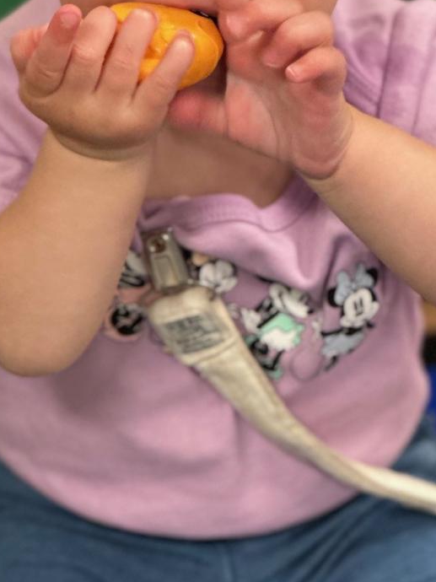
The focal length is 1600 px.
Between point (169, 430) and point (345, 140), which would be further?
point (169, 430)

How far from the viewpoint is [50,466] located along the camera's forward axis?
0.81 meters

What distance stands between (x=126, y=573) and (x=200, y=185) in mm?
200

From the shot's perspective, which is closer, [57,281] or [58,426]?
[57,281]

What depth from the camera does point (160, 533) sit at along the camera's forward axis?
0.80 m

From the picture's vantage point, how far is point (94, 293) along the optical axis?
0.67 m

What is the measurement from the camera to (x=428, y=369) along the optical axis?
1.09 metres

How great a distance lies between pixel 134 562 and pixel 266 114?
0.27 m

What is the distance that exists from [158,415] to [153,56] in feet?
0.80

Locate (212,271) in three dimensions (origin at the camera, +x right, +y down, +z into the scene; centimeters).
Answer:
(0, -1, 75)

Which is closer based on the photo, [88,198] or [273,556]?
[88,198]

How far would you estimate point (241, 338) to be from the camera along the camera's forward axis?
2.44 feet

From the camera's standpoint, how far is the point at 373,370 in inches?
31.9

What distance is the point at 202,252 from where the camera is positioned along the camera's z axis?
0.74 meters

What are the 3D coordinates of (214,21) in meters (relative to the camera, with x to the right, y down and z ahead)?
(0.00, -0.11, 0.62)

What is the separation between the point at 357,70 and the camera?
76 cm

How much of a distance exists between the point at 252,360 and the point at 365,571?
0.13 meters

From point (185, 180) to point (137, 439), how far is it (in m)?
0.13

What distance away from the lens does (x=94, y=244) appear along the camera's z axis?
65cm

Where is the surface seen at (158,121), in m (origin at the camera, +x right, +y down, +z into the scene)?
(-0.02, -0.06, 0.60)

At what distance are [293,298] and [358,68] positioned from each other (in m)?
0.11
